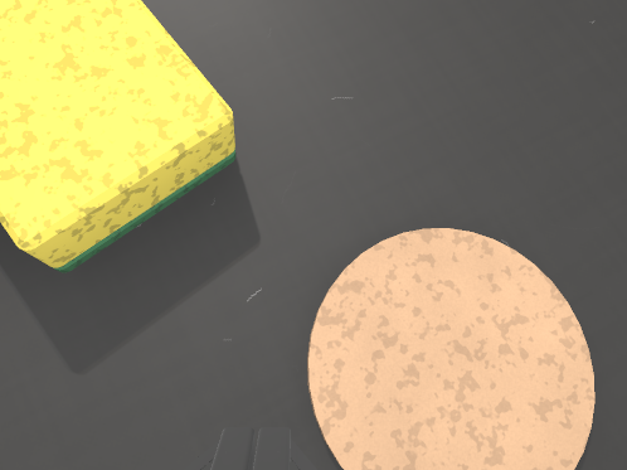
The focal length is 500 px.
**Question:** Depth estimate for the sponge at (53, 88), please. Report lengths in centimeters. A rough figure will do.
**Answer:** The depth is 14 cm.

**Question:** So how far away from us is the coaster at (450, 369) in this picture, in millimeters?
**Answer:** Roughly 158 mm from the viewpoint.

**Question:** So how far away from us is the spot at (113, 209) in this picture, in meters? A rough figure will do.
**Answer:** I'd estimate 0.14 m.

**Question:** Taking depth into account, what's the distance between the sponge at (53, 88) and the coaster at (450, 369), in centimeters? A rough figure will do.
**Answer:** They're about 15 cm apart.

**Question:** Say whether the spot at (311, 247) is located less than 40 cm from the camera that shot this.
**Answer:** yes

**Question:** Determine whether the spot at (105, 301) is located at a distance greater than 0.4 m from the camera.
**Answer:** no

